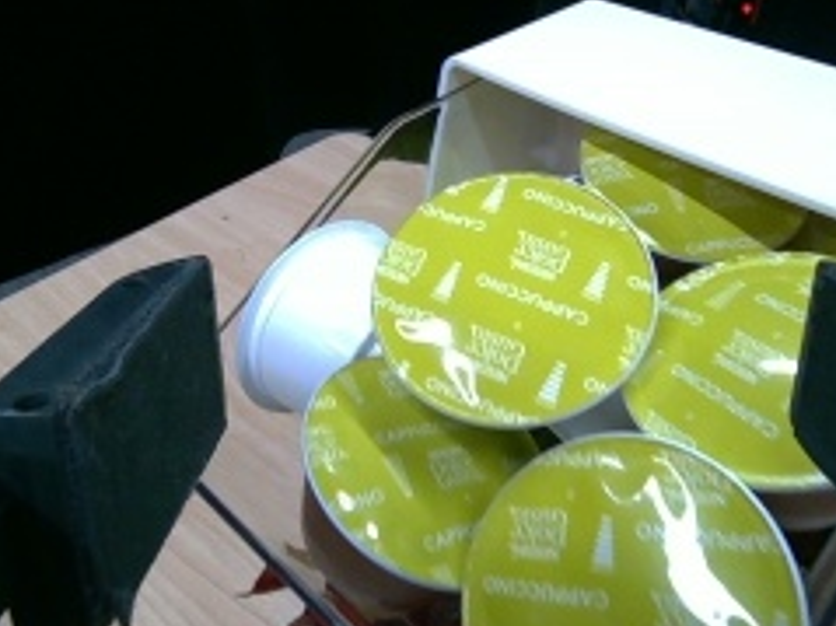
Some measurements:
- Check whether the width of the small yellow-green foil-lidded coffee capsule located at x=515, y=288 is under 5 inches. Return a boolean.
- True
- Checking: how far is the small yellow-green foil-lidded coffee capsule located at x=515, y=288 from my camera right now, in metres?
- 0.143 metres
